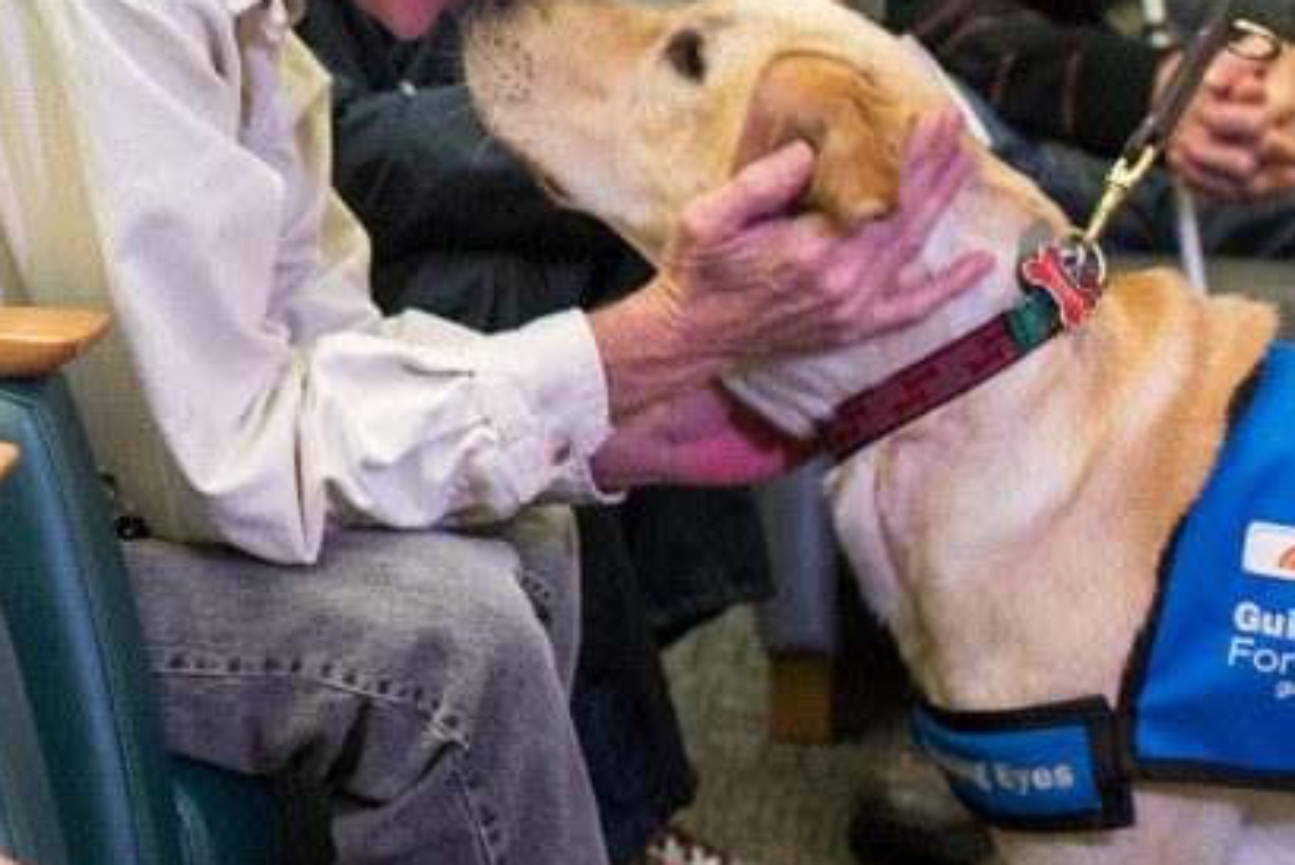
range point 416,172 to the black shoe at 916,825: 0.6 m
distance between point 846,153 and point 64,112: 0.4 m
the black shoe at 916,825 behind point 846,153 (depth): 0.6 m
depth to point 1074,467: 1.7 m
far object point 416,172 vs point 64,112: point 416,172
